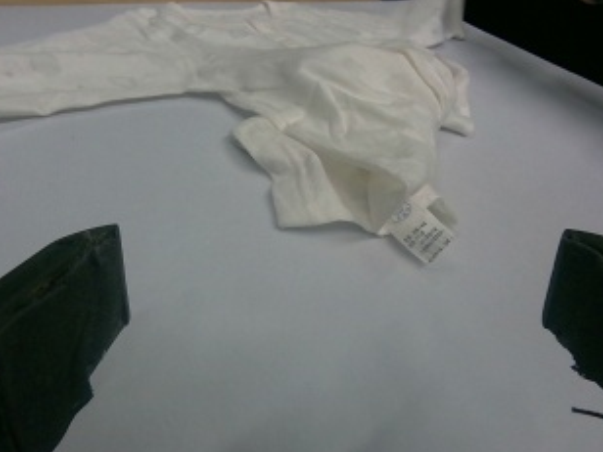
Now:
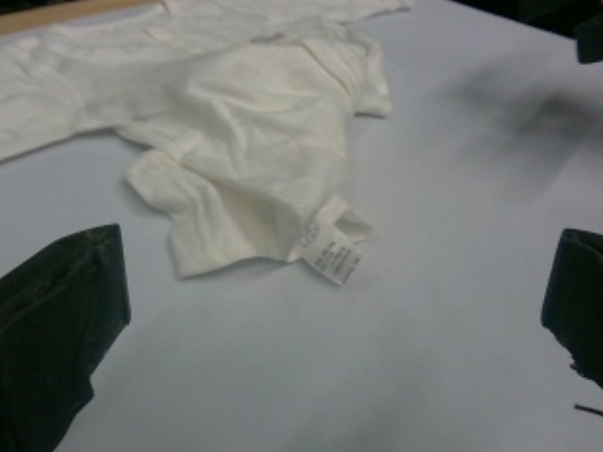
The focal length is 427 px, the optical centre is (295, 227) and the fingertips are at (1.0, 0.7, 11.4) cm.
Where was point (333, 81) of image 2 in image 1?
[428, 90]
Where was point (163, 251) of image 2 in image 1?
[263, 203]
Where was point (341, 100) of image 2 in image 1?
[434, 108]
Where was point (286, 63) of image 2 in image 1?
[388, 66]
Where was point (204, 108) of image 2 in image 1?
[312, 88]
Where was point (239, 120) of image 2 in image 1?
[343, 104]
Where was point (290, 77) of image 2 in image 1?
[390, 79]
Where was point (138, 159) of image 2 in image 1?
[245, 121]
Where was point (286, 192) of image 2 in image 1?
[393, 166]
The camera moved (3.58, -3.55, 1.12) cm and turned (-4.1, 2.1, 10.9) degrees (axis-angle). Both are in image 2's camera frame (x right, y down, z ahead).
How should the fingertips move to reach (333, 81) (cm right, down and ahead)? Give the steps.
In image 1: (428, 90)
Lens distortion: small
With the camera's turn undone = (428, 90) rotated by (4.1, -2.1, -10.9) degrees = (383, 35)
Shift in x = 383 - 333 = 50 px
Pixels from centre = 383 - 295 = 88 px
Depth = (focal length * move right - pixels from centre * move ahead) / shift = (427 * 3.58 - 88 * 1.12) / 50 = (1528.66 - 98.56) / 50 = 1430.1 / 50 = 28.6 cm
Right of the camera = (x - centre x) * depth / focal length = (333 - 295) * 28.6 / 427 = 2.5 cm
Down from the camera = (y - centre y) * depth / focal length = (81 - 227) * 28.6 / 427 = -9.8 cm
From the fingertips = (right, down, depth) - fingertips = (2.5, -9.8, 28.6) - (1.0, 0.7, 11.4) = (1.5, -10.5, 17.2) cm
Between the fingers? no
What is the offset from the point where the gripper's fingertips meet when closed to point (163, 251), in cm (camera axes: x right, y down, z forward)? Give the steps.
In image 1: (263, 203)
Lens distortion: small
With the camera's turn undone = (263, 203) rotated by (4.1, -2.1, -10.9) degrees = (240, 180)
Shift in x = 240 - 163 = 77 px
Pixels from centre = 240 - 295 = -55 px
Depth = (focal length * move right - pixels from centre * move ahead) / shift = (427 * 3.58 - (-55) * 1.12) / 77 = (1528.66 - (-61.6)) / 77 = 1590.26 / 77 = 20.7 cm
Right of the camera = (x - centre x) * depth / focal length = (163 - 295) * 20.7 / 427 = -6.4 cm
Down from the camera = (y - centre y) * depth / focal length = (251 - 227) * 20.7 / 427 = 1.2 cm
From the fingertips = (right, down, depth) - fingertips = (-6.4, 1.2, 20.7) - (1.0, 0.7, 11.4) = (-7.4, 0.5, 9.3) cm
Between the fingers? no
